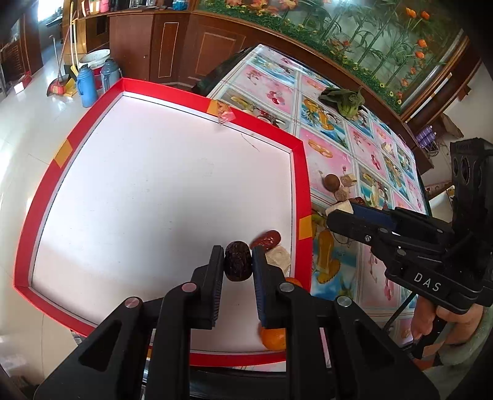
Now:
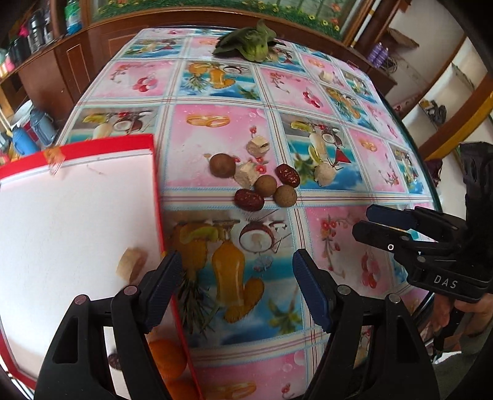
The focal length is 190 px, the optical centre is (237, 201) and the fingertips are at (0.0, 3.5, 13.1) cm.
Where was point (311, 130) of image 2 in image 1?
[373, 183]
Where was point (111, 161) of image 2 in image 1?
[260, 142]
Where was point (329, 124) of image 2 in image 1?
[383, 183]
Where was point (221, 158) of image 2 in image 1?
[335, 178]
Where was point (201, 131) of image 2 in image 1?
[316, 154]
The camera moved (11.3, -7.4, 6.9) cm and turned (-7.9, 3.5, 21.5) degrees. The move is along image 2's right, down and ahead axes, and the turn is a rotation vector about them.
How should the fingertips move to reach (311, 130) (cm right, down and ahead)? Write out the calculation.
Same point in image 1: (373, 183)
Lens distortion: too large to triangulate
Depth by eye: about 25.2 cm
Right of the camera: about 11.1 cm
Down from the camera: about -10.5 cm
From the fingertips = (right, down, depth) - fingertips = (11.1, -10.5, 25.2) - (0.0, 3.5, 13.1) = (11.1, -14.0, 12.1) cm
If I closed now, would that point be between the fingertips? no
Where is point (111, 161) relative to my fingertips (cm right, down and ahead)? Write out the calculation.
Same point in image 1: (260, 142)
Lens distortion: too large to triangulate
Depth by eye: about 16.3 cm
Right of the camera: about -13.1 cm
Down from the camera: about -4.2 cm
From the fingertips = (right, down, depth) - fingertips = (-13.1, -4.2, 16.3) - (0.0, 3.5, 13.1) = (-13.1, -7.7, 3.2) cm
If I closed now, would that point be between the fingertips? no
